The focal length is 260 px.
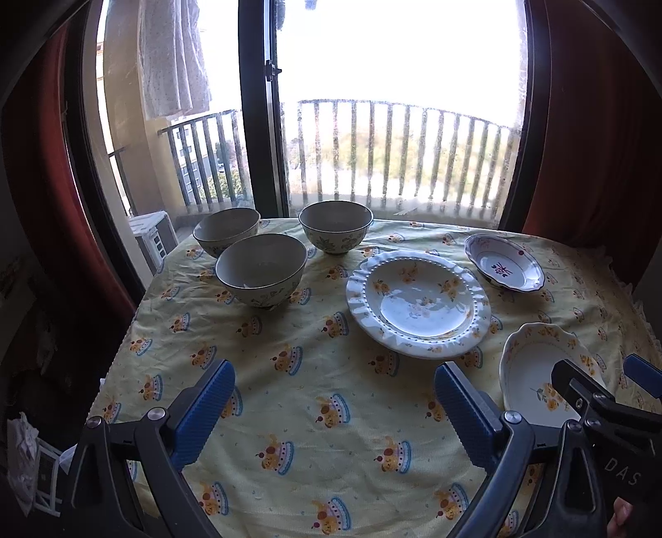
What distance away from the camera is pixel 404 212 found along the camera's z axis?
0.739 meters

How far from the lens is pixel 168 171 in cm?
187.4

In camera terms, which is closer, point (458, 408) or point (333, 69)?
point (458, 408)

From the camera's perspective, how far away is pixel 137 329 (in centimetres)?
30.7

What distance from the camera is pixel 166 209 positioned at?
2004 millimetres

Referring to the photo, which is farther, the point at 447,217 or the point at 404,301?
the point at 447,217

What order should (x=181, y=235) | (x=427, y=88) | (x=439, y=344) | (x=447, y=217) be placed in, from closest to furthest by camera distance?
(x=439, y=344) < (x=427, y=88) < (x=447, y=217) < (x=181, y=235)

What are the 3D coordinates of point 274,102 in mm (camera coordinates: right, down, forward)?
(-154, -482, 513)

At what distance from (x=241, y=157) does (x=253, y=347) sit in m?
2.098

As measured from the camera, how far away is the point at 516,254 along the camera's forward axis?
0.422 m

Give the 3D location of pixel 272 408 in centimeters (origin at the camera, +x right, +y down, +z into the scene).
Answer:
(-6.6, 12.6, 24.4)

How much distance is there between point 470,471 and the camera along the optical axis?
0.587ft

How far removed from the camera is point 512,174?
59.2 centimetres

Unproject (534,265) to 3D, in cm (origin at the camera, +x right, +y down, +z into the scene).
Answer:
(39.3, -4.6, 38.3)

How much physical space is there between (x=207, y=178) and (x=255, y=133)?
1.887 metres

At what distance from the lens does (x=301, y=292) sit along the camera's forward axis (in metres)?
0.377

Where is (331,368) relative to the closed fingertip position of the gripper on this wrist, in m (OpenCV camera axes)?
(-0.002, 0.056, 0.150)

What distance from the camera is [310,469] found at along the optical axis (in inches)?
7.71

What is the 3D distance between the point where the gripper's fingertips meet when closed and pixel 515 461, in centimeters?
10.1

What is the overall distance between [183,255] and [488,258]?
1.978 ft

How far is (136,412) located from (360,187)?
747 mm

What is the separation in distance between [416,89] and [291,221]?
0.497 metres

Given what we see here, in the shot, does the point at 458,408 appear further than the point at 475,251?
No

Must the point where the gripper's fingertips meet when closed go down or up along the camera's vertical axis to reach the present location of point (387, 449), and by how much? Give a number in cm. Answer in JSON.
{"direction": "down", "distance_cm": 12.2}

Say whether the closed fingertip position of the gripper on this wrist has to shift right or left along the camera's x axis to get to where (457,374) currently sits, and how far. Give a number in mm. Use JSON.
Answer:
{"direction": "right", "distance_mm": 50}

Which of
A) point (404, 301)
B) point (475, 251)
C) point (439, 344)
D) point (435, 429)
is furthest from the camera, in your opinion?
point (475, 251)

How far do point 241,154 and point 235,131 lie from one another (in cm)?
21.7
